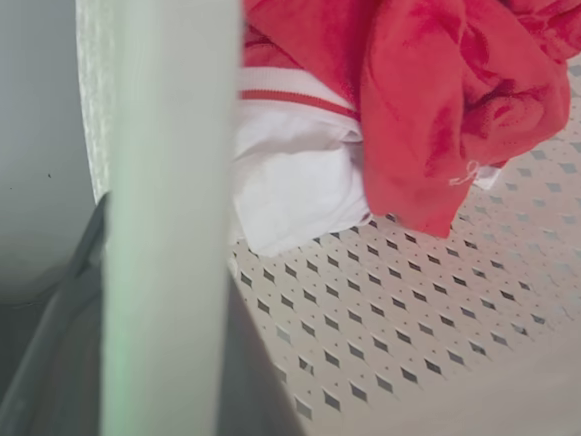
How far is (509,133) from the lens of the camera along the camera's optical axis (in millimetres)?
240

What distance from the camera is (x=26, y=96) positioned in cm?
37.2

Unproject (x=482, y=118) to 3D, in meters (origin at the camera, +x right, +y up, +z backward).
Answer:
(0.080, 0.044, -0.233)

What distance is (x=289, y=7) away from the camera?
7.27 inches

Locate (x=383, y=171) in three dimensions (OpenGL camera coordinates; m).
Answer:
(0.038, 0.020, -0.223)

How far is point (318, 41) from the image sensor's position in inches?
7.58

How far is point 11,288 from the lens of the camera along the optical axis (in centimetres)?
44.8

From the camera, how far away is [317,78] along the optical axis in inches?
7.91

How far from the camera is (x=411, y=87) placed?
0.201m

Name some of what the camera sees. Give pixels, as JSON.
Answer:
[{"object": "white cloth", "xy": [291, 176]}]

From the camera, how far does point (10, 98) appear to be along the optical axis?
0.366 m
